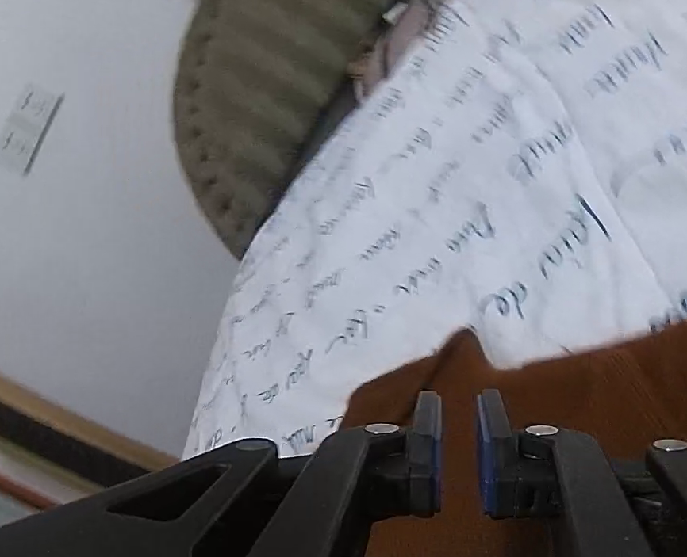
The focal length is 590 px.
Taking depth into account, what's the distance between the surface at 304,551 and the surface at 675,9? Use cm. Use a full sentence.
The segment joining the surface at 304,551 and the surface at 675,9 has a length of 26.5 centimetres.

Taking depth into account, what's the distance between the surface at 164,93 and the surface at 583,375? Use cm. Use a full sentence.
The segment joining the surface at 164,93 and the surface at 583,375 has a length of 108.0 centimetres.

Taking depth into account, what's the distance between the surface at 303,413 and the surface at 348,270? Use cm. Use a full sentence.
The segment joining the surface at 303,413 and the surface at 348,270 has a length of 10.9 centimetres.

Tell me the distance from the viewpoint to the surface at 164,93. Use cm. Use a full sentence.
Measured from the camera, the surface at 164,93 is 108.6 centimetres away.

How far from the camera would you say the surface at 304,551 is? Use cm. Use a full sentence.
From the look of it, the surface at 304,551 is 6.4 centimetres from the camera.

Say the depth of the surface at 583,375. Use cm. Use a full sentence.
The surface at 583,375 lies at roughly 17.9 centimetres from the camera.

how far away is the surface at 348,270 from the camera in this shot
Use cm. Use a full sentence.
Seen from the camera, the surface at 348,270 lies at a depth of 42.0 centimetres.

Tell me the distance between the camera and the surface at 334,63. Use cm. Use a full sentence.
The z-distance from the camera to the surface at 334,63 is 108.8 centimetres.

